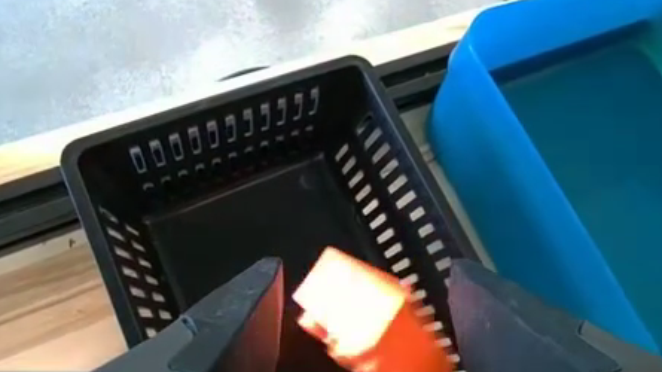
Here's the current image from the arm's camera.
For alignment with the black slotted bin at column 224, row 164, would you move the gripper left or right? Left.
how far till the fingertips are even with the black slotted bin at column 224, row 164 About 9.3 centimeters.
